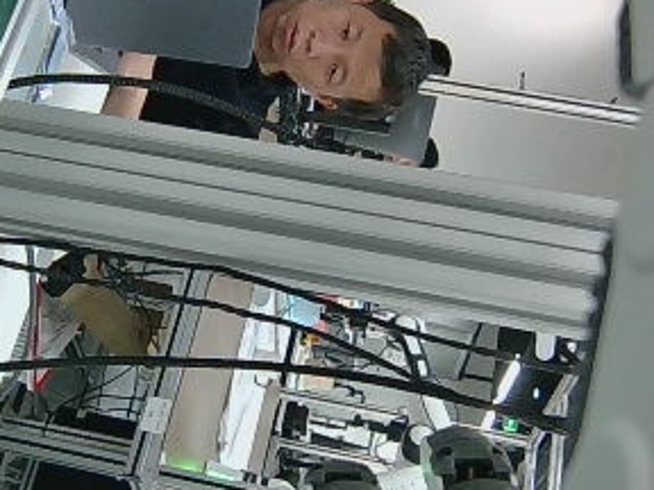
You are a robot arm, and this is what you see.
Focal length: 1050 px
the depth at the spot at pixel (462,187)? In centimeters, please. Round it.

48 cm

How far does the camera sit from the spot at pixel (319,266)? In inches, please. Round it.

19 in

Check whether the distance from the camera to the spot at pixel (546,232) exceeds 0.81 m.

no

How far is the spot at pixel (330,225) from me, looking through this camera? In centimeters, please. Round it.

47 cm

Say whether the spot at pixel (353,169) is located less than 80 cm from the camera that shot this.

yes

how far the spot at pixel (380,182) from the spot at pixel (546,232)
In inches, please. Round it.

3 in

